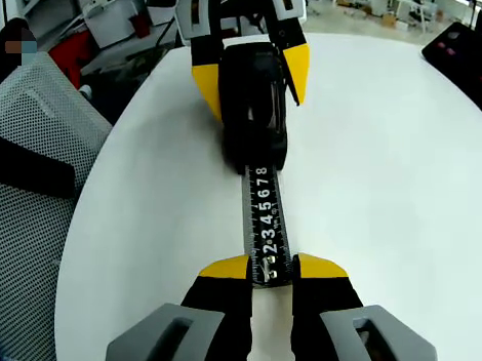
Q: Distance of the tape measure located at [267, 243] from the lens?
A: 122mm
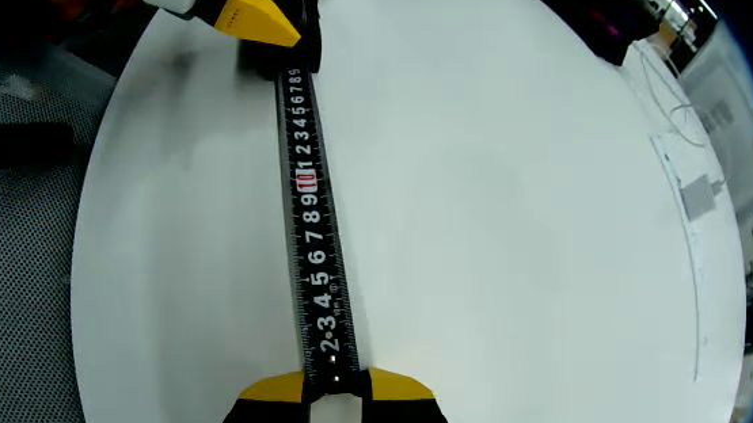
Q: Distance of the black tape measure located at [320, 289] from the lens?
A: 118mm
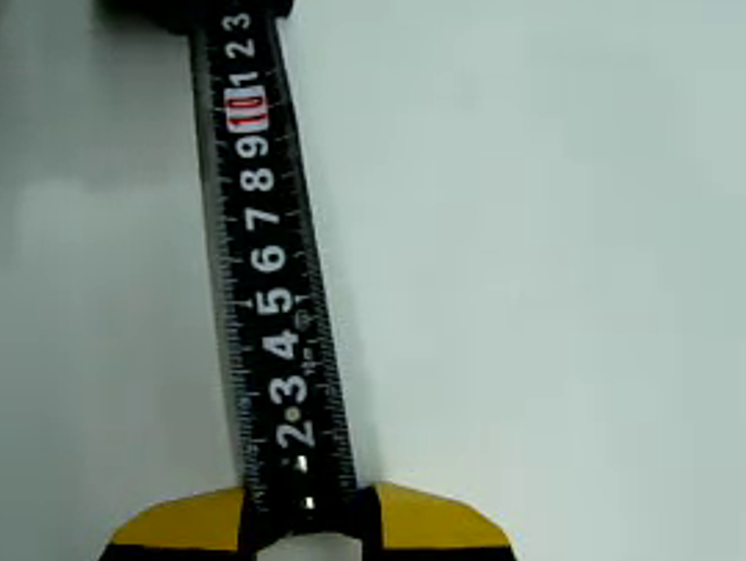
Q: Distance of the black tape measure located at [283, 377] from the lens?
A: 114mm
